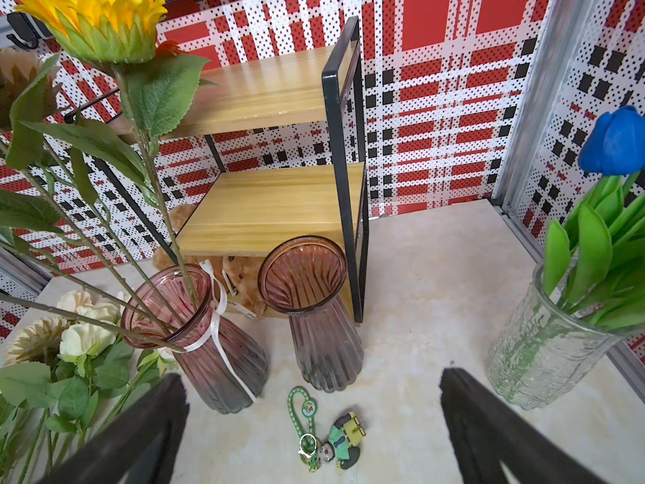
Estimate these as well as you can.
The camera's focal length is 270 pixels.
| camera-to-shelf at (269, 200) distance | 0.453m |
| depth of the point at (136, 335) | 0.268m |
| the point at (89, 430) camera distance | 0.424m |
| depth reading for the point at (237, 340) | 0.365m |
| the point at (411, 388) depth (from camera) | 0.394m |
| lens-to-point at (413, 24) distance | 0.428m |
